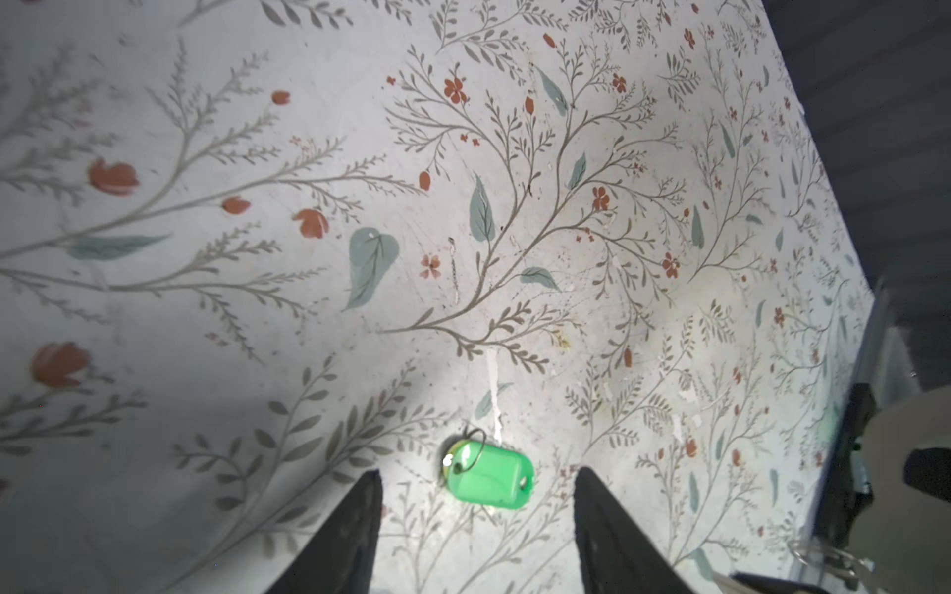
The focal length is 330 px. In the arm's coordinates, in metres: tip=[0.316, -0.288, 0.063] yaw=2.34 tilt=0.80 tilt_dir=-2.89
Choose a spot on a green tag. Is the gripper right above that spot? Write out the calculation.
Green tag: at (489, 478)
Where the gripper would land: (417, 453)
Error right in the picture ≈ 0.031 m
Error up in the picture ≈ -0.012 m
Picture right, in the arm's axes = (cos(yaw), sin(yaw)) = (cos(2.34), sin(2.34)) = (-0.696, 0.718)
Picture up, in the arm's axes = (-sin(yaw), cos(yaw)) = (-0.718, -0.696)
Move = error right × picture right + error up × picture up = 0.031 × (-0.696, 0.718) + (-0.012) × (-0.718, -0.696) = (-0.013, 0.031) m
Goal = tip + move = (0.316, -0.288) + (-0.013, 0.031) = (0.303, -0.257) m
Length of the move = √((-0.013)² + 0.031²) = 0.034 m
Lined up (within 0.02 m)? 0.034 ≥ 0.02, so no
